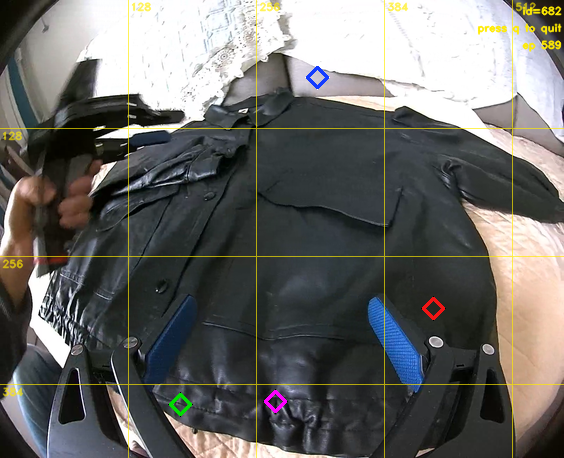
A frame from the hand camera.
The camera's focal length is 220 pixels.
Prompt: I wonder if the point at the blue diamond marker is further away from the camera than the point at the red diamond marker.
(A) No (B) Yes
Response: B

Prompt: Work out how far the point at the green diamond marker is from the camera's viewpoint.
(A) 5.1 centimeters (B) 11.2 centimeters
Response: B

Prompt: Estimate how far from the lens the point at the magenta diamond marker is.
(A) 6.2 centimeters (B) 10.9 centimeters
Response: B

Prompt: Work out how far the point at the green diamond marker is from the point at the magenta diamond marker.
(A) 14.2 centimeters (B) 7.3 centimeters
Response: B

